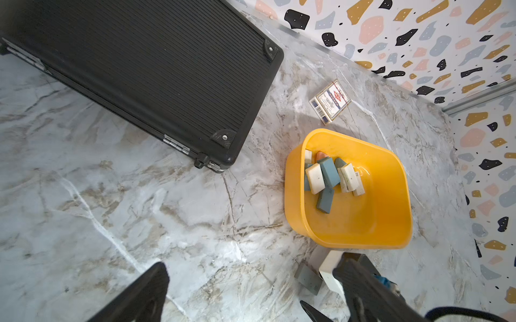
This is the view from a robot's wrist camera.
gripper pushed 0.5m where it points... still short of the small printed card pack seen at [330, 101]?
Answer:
no
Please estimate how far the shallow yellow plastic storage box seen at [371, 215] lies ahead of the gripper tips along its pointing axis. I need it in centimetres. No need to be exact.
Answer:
approximately 23cm
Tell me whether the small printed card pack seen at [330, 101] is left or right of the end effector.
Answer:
right
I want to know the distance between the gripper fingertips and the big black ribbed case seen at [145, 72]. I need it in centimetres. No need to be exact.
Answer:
approximately 22cm
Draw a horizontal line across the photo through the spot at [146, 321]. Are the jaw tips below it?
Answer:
no
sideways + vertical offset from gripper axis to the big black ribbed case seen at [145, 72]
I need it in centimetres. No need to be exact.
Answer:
left by 12cm, up by 9cm
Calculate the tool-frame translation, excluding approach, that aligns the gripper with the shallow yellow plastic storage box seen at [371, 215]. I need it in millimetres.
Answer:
right by 237mm, down by 161mm
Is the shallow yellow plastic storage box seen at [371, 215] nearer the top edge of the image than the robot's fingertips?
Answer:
yes
